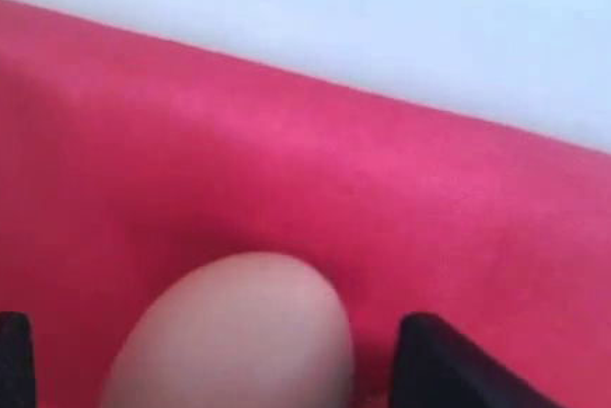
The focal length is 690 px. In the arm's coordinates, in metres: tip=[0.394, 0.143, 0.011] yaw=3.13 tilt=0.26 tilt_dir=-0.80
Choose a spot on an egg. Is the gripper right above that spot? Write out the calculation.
Egg: at (226, 389)
Spot straight below the gripper: (220, 366)
Error right in the image ≈ 0.003 m
Error up in the image ≈ 0.003 m
Image right, in the arm's axes = (cos(yaw), sin(yaw)) = (cos(3.13), sin(3.13)) = (-1.000, 0.012)
Image up, in the arm's axes = (-sin(yaw), cos(yaw)) = (-0.012, -1.000)
Move = error right · image right + error up · image up = 0.003 · (-1.000, 0.012) + 0.003 · (-0.012, -1.000) = (-0.003, -0.003) m
Goal = tip + move = (0.394, 0.143) + (-0.003, -0.003) = (0.391, 0.140) m
Distance to move = √((-0.003)² + (-0.003)²) = 0.004 m
Lined up (within 0.02 m)? 0.004 < 0.02, so yes
